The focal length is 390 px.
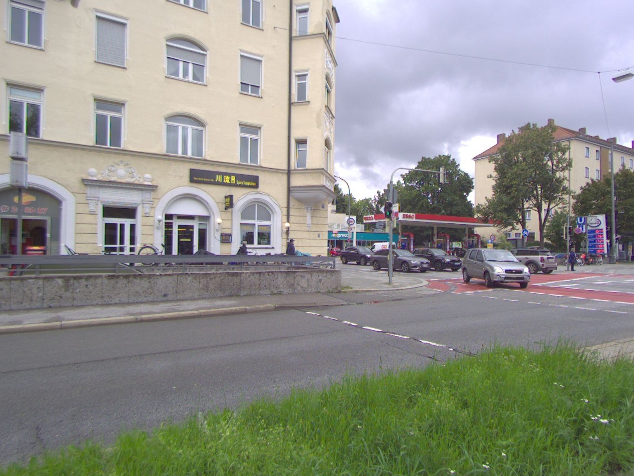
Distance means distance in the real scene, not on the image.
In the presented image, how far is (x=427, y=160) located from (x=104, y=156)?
6657 centimetres

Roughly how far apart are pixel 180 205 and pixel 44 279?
33.3 feet

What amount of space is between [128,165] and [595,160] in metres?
64.9

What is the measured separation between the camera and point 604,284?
1587cm

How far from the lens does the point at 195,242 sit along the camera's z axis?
19361 mm

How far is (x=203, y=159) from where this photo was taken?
62.2ft

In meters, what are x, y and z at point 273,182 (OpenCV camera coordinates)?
(-2.35, -2.82, 20.92)

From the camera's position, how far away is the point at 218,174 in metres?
19.3

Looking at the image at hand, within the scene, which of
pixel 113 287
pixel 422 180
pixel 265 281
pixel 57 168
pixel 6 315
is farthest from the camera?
pixel 422 180

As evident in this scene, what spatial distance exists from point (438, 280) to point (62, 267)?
13757 millimetres

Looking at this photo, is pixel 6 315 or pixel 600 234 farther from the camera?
pixel 600 234

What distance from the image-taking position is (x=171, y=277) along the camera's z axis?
33.7ft

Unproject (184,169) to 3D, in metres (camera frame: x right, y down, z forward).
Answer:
(-6.26, -3.09, 18.53)

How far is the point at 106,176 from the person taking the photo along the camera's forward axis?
16.8m

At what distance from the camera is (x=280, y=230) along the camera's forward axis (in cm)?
2114

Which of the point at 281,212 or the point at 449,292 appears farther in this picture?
the point at 281,212

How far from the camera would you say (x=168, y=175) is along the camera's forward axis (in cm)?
1815

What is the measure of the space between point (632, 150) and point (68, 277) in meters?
80.0

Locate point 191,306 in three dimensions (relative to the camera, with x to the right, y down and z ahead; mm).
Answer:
(-2944, 1546, 9184)

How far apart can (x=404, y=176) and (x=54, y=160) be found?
68223mm

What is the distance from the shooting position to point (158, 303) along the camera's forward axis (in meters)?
9.40

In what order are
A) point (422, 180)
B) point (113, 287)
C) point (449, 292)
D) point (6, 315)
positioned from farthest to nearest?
1. point (422, 180)
2. point (449, 292)
3. point (113, 287)
4. point (6, 315)

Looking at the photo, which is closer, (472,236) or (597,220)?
(597,220)
